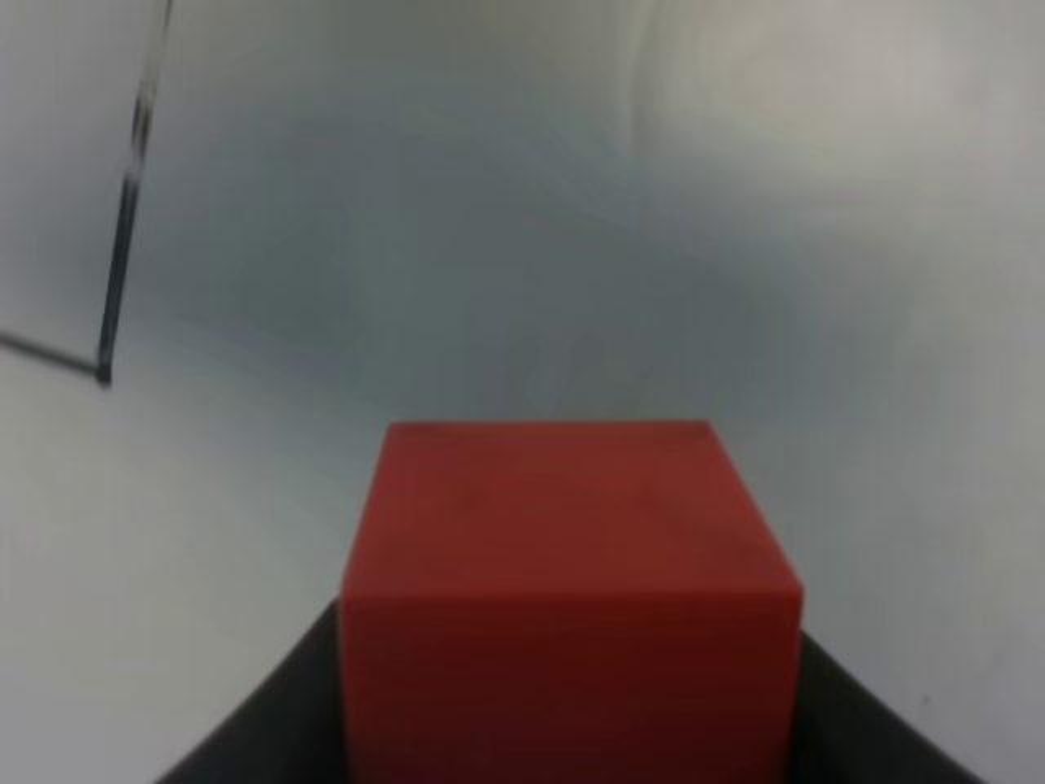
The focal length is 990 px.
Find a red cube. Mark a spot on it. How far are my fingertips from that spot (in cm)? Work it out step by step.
Where the fingertips would meet: pixel (558, 639), depth: about 12.4 cm
Red cube: pixel (570, 572), depth: about 8.8 cm
Ahead = object depth - fingertip depth = 8.8 - 12.4 = -3.6 cm
Right of the fingertips: about 0.0 cm
Down from the fingertips: about -1.5 cm
Total distance = sqrt(ahead^2 + right^2 + down^2) = sqrt((-3.6)^2 + 0.0^2 + (-1.5)^2) = 3.9 cm
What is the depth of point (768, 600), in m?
0.091
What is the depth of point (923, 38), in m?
0.152
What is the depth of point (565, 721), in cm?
8.8
